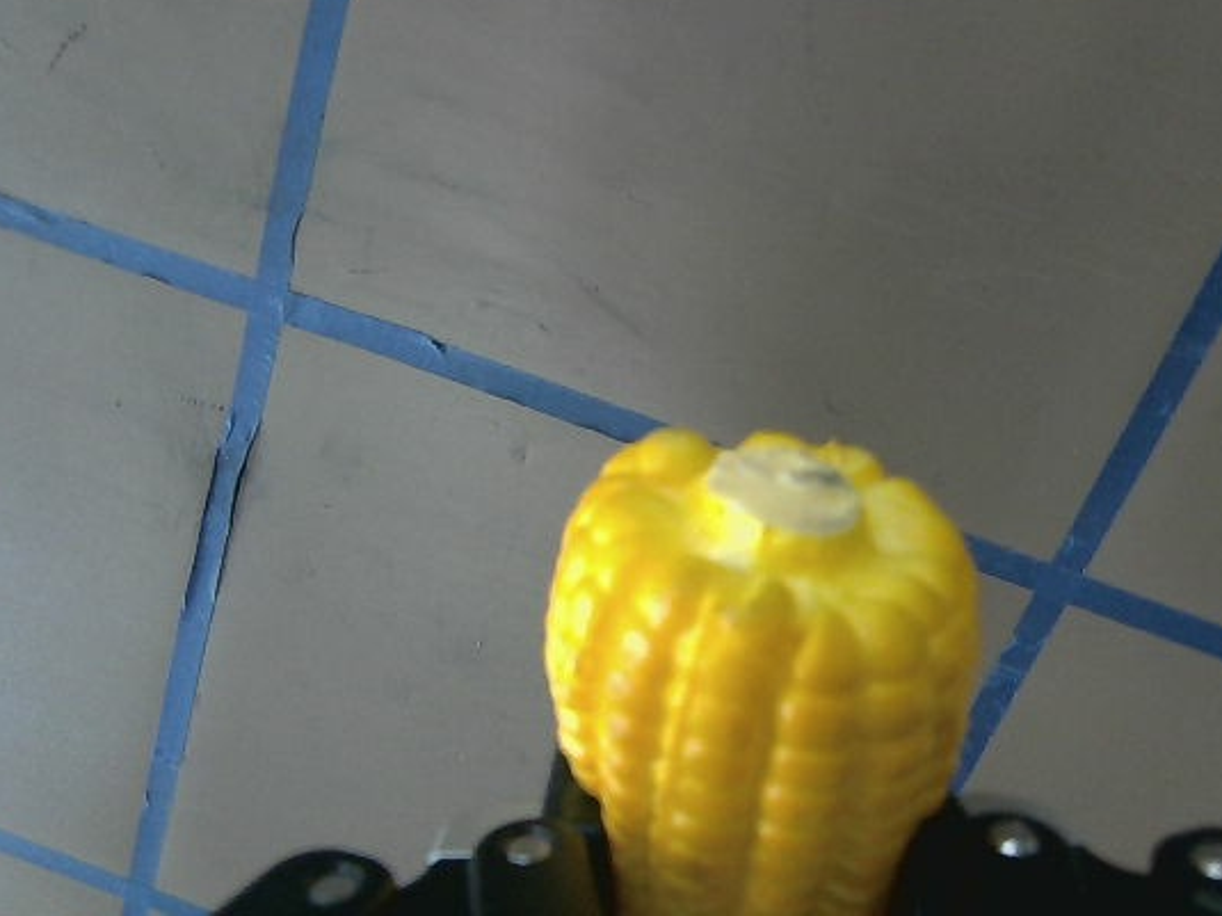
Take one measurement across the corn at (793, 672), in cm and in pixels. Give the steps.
Real size ~ 4.5 cm
Opposite edges: (547, 672), (974, 672)
Size in pixels = 974 - 547 = 427 px
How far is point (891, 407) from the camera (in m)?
0.292
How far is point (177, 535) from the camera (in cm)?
33.4
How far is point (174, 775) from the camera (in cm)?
36.5
